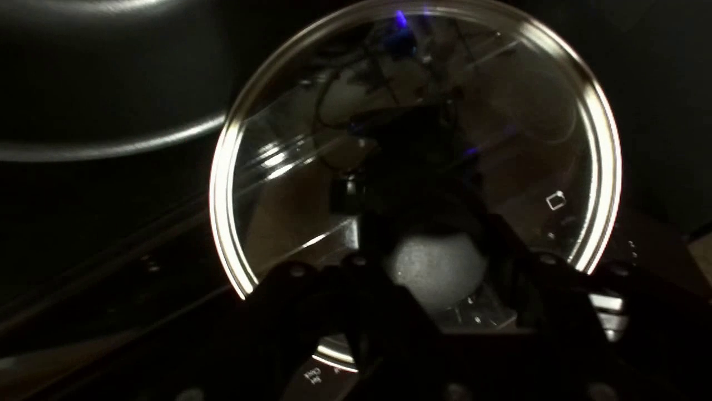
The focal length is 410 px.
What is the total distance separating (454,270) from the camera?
145 mm

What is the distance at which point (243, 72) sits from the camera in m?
0.297

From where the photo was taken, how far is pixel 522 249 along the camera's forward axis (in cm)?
13.8

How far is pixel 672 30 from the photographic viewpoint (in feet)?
0.876

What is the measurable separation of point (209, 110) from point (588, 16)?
0.298 meters

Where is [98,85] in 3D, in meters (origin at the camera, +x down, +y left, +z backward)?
(-0.073, 0.164, -0.256)

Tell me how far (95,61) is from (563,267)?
269mm

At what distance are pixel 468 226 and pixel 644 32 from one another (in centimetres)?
24.0

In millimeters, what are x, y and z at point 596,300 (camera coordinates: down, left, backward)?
(28, -66, -114)

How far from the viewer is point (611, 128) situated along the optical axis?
181 millimetres

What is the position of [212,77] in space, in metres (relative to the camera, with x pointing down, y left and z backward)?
(-0.088, 0.104, -0.290)

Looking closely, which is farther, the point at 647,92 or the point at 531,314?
the point at 647,92

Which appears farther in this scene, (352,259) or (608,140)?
(608,140)

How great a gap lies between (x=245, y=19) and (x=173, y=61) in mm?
54

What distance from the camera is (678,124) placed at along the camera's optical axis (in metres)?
0.296

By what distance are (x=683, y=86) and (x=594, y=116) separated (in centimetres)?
15.9

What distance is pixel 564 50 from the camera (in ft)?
0.585

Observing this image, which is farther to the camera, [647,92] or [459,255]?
[647,92]

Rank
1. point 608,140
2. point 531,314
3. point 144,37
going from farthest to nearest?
point 144,37 → point 608,140 → point 531,314

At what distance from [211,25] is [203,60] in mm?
27

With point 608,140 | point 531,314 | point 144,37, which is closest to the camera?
point 531,314

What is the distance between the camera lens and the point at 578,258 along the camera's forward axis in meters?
0.190

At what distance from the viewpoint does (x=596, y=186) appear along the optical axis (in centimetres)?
18.8
